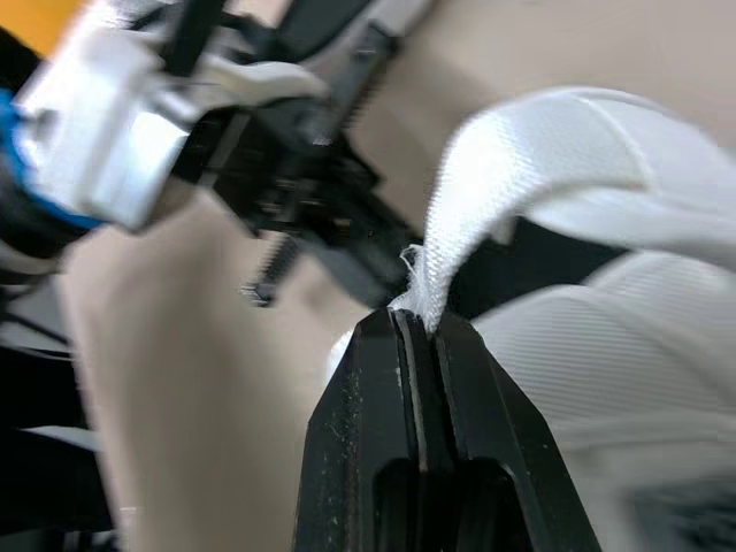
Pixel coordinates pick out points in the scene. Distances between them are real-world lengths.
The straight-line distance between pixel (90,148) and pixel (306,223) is 70 millimetres.
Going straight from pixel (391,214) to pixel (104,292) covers 277 millimetres.
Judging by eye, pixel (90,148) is 112 millimetres from the camera.
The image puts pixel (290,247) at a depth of 177 millimetres.
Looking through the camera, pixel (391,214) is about 158 millimetres away.
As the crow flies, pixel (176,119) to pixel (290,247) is 75 millimetres.
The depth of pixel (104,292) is 338 millimetres.
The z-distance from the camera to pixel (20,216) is 205 millimetres.
